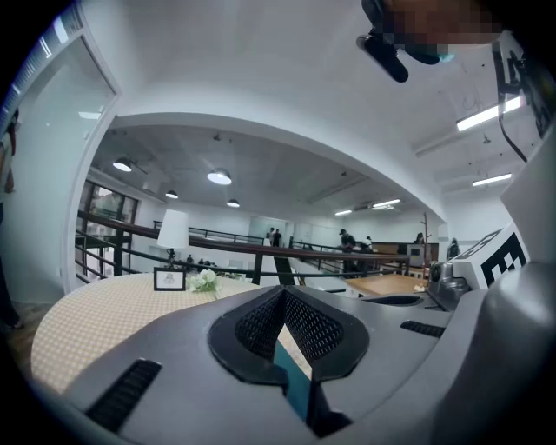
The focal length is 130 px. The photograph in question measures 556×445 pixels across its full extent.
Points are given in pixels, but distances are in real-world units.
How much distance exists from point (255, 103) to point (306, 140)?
692 millimetres

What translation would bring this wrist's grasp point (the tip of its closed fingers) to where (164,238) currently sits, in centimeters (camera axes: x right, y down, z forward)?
(-53.8, 2.2, 36.9)

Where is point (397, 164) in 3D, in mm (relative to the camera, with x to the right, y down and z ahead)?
(2072, -1027, 1794)

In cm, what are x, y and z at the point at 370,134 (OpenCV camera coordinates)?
(145.4, -143.9, 167.7)

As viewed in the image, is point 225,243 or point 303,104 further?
point 303,104

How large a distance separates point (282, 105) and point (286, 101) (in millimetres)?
122

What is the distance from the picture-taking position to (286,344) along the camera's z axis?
317mm

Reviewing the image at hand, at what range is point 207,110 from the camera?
3.177ft

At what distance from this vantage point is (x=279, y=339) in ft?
1.112

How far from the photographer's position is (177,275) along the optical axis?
49.1 cm

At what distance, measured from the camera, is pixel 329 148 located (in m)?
1.332

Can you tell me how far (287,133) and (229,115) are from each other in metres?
0.605

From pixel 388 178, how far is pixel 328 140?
3.767 ft

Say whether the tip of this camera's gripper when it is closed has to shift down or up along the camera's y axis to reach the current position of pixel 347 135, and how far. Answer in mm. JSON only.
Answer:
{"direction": "up", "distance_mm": 1206}

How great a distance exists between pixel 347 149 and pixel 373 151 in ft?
2.037

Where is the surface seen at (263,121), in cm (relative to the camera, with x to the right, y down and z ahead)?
(-17.9, -100.6, 111.9)

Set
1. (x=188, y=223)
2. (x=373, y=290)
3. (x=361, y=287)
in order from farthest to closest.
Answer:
1. (x=361, y=287)
2. (x=373, y=290)
3. (x=188, y=223)

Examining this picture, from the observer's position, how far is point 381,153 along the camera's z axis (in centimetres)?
166.6

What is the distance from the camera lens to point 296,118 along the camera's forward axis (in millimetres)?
1246

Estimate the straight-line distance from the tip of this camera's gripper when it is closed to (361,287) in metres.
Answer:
1.138

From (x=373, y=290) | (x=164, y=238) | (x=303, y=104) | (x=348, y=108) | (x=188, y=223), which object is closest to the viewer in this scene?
(x=164, y=238)

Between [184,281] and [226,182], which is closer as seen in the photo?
[184,281]

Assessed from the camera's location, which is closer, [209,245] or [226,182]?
[209,245]

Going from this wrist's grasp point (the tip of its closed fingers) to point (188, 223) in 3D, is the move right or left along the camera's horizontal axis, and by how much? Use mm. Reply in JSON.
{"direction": "left", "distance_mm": 481}

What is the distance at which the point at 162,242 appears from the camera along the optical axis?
1.553 ft

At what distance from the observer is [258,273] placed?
103.9cm

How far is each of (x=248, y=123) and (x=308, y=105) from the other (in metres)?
0.891
